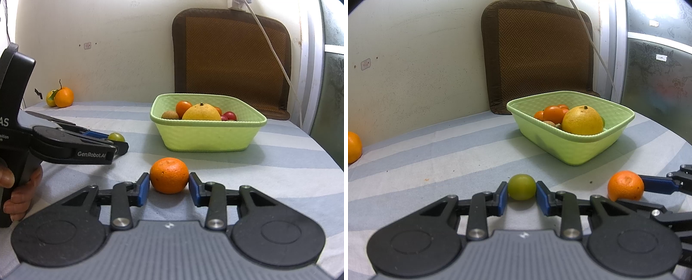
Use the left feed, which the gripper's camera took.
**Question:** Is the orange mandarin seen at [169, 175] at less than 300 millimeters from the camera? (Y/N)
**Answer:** Y

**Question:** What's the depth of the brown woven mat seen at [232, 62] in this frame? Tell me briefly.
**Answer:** Depth: 404 millimeters.

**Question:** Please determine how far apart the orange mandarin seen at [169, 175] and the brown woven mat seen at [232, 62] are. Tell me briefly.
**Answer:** Around 412 millimeters.

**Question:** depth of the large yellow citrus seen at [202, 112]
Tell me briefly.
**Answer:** About 229 millimeters from the camera.

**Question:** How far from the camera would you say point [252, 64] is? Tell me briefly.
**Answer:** Looks like 394 millimeters.

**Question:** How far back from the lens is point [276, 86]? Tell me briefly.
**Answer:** Roughly 406 millimeters from the viewpoint.

